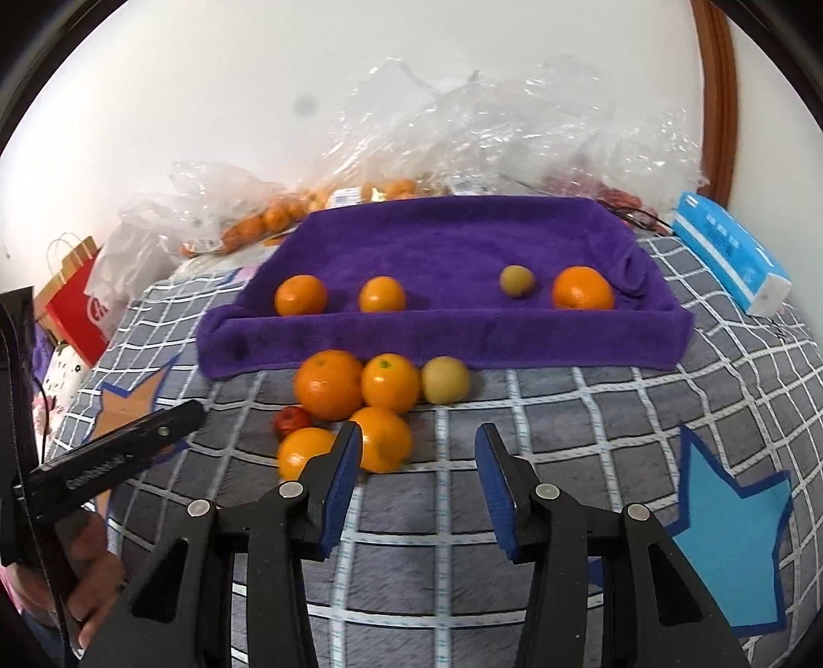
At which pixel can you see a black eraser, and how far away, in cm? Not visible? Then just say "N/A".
N/A
Locate a purple towel and estimate the distance from the camera (cm). Not visible? Then just say "N/A".
x=448, y=247, 29.5 cm
check: width of the pale yellow fruit near x=446, y=379 < 6.5 cm? True or false? Not visible? Then just say "N/A".
true
Can you see a small red fruit? True or false?
true
Where in the image do you see a checked blanket, and how far from the camera (in cm)? Not visible? Then just say "N/A".
x=540, y=411, 16.4 cm
